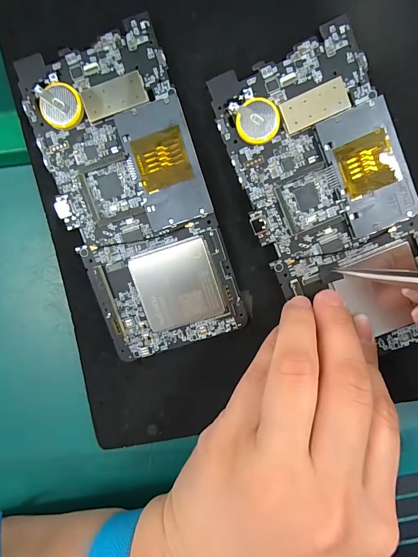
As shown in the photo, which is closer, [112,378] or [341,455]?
[341,455]

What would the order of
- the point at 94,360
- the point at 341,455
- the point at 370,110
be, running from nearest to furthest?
the point at 341,455 < the point at 370,110 < the point at 94,360

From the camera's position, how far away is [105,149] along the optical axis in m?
0.15

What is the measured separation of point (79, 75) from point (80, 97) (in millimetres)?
10

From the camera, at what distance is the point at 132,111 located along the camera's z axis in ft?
0.48

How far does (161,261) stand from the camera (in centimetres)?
16.1

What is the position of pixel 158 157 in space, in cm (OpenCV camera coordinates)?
(-2.4, -5.8, 15.2)

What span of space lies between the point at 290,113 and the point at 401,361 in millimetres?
140

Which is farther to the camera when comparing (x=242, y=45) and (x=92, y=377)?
(x=92, y=377)

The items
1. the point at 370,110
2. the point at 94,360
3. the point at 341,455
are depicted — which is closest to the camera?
the point at 341,455

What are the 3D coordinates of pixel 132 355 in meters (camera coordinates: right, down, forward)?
(-0.042, 0.042, 0.171)

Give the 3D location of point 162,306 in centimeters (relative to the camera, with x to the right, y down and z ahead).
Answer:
(-2.4, 1.5, 16.4)

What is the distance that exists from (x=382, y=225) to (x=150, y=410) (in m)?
0.15

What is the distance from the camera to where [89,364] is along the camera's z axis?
0.18m

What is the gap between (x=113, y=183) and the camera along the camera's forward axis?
0.515 feet

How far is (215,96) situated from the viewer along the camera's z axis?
5.87 inches

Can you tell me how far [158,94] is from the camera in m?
0.15

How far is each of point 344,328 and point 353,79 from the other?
11.4 cm

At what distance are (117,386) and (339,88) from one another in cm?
18.7

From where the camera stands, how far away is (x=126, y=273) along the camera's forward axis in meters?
0.16

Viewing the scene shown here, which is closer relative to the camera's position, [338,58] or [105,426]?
[338,58]

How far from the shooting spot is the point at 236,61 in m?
0.15

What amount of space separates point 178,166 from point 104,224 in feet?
0.16
